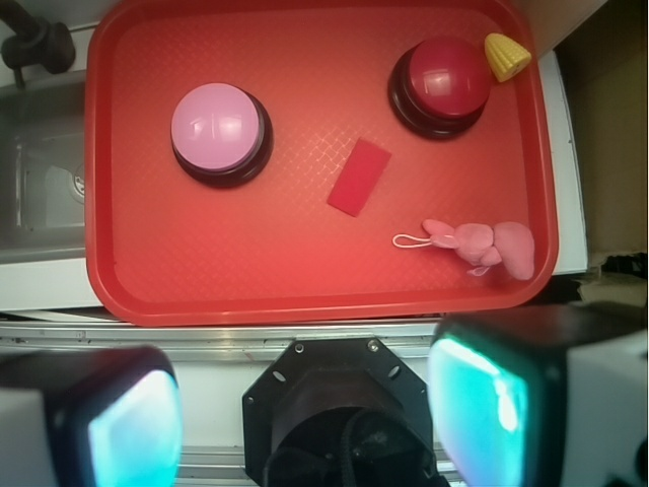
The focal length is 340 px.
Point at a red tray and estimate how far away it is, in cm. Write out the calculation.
Position in the image: (132, 294)
Endpoints: (85, 163), (550, 163)
Apparent size = 550 - 85 = 465 px
Physical size ≈ 41.4 cm
Distance = focal length · physical size / apparent size = 340 · 41.4 / 465 = 30.3 cm
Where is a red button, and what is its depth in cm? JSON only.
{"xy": [441, 81], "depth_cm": 26.5}
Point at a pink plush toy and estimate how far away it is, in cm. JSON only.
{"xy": [482, 246], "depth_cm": 26.5}
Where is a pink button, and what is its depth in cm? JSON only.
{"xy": [217, 128], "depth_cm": 26.5}
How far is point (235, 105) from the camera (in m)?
0.267
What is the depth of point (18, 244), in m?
0.291
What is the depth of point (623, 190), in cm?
27.2
